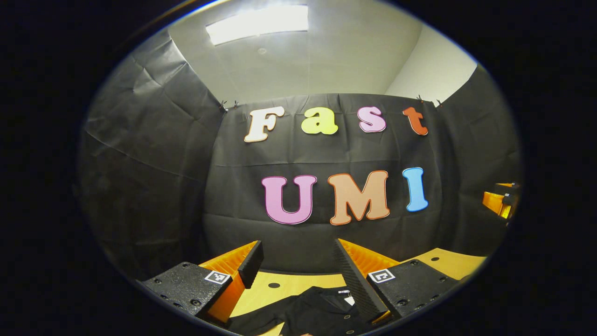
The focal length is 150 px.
### Estimate, in the real 3D scene, the distance from pixel (324, 182) to pixel (334, 164). (Unit: cm) Round it.
Around 12 cm.

### Pixel (244, 194) — depth (cm)? Round it.
Around 80 cm.

### Measure how much further back pixel (269, 80) is relative to pixel (364, 171). (Unit: cm) Round it.
Around 90 cm.

